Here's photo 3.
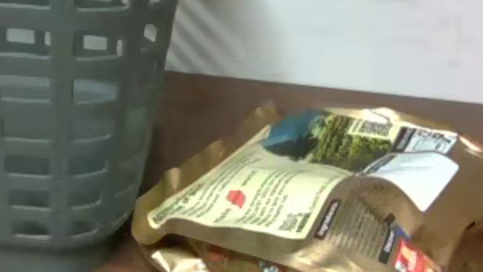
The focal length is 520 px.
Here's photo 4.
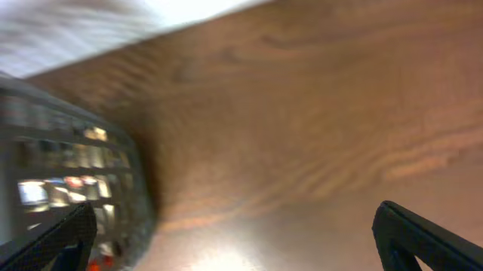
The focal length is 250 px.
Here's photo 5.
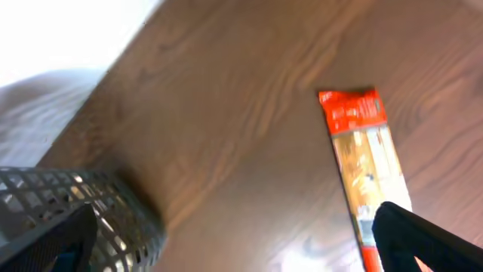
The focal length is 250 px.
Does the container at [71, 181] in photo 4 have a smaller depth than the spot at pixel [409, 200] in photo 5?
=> Yes
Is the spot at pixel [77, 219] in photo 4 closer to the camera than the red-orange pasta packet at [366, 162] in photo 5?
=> Yes
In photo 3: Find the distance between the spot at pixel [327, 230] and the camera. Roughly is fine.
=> 11 inches
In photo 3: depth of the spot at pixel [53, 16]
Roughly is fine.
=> 8 inches
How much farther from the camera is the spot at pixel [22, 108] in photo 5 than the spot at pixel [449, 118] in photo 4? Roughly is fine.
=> 3 inches
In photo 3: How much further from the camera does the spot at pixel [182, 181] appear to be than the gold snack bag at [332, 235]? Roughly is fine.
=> 3 inches
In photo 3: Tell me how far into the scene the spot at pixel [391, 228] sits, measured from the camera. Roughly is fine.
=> 11 inches
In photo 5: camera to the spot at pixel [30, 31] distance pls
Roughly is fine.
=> 15 inches
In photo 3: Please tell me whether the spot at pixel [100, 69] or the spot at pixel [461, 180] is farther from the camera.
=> The spot at pixel [461, 180]
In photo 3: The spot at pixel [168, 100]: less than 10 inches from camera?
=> No
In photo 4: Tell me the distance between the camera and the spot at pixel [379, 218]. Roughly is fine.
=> 4 inches
